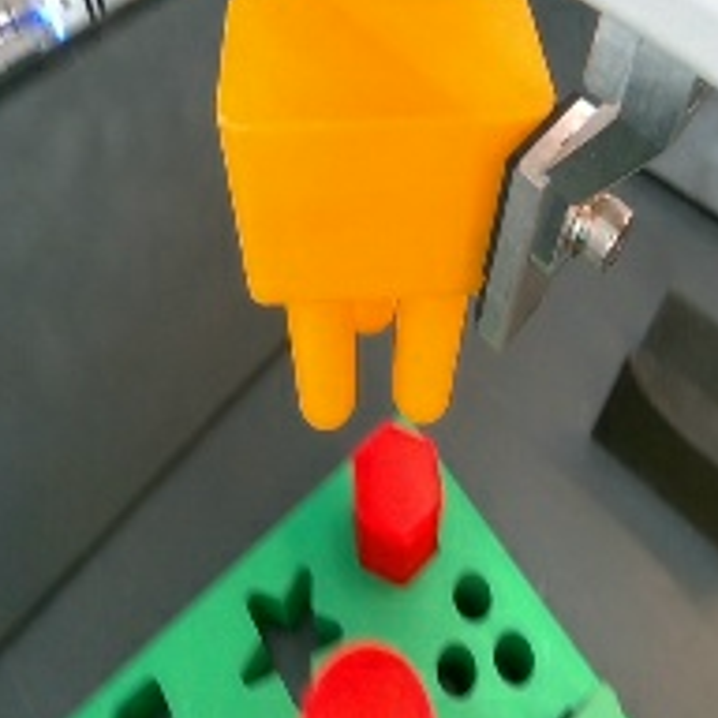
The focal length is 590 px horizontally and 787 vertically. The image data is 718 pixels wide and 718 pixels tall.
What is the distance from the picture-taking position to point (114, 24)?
0.385m

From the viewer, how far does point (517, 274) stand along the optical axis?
0.397 feet

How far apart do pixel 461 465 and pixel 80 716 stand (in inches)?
10.24

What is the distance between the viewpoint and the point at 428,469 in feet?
1.022

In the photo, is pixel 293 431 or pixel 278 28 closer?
pixel 278 28

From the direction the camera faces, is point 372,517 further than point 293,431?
No

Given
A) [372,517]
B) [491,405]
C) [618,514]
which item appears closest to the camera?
[372,517]

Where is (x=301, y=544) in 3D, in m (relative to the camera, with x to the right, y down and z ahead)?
(-0.034, 0.081, 0.348)

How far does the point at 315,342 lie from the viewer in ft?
0.533

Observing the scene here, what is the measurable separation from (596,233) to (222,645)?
28.3 centimetres

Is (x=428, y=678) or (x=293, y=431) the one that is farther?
(x=293, y=431)

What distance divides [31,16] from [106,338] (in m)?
0.352

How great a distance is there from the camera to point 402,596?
335mm

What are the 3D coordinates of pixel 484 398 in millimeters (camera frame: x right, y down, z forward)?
(96, 22, 449)

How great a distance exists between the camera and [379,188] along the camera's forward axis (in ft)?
0.392

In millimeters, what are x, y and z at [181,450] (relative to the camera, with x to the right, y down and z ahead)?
(-128, 49, 427)

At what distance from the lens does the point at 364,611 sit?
0.332 m

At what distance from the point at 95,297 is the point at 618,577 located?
0.372 m

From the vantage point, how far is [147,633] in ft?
1.234

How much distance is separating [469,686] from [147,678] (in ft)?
0.572

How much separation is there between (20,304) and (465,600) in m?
0.307

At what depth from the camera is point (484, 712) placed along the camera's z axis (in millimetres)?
309

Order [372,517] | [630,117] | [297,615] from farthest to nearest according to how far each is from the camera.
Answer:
[297,615], [372,517], [630,117]
